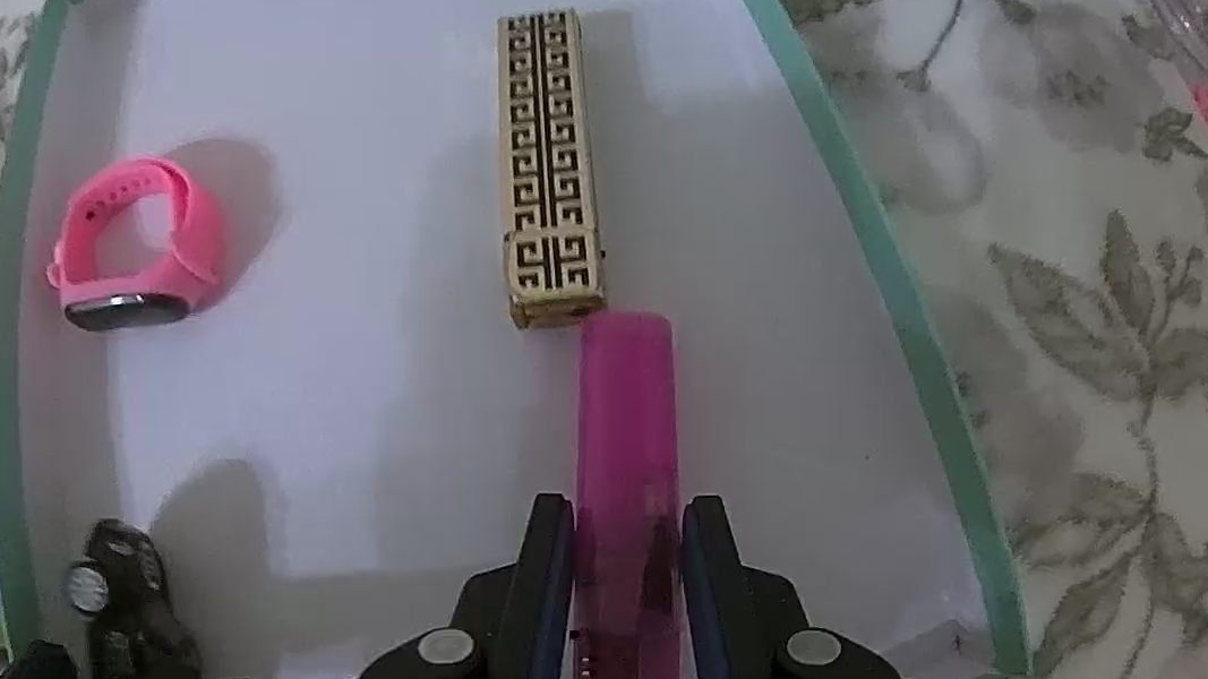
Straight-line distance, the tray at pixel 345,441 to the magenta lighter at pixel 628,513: 73 mm.
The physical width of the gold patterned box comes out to 20 mm.
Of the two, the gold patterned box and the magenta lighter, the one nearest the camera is the magenta lighter.
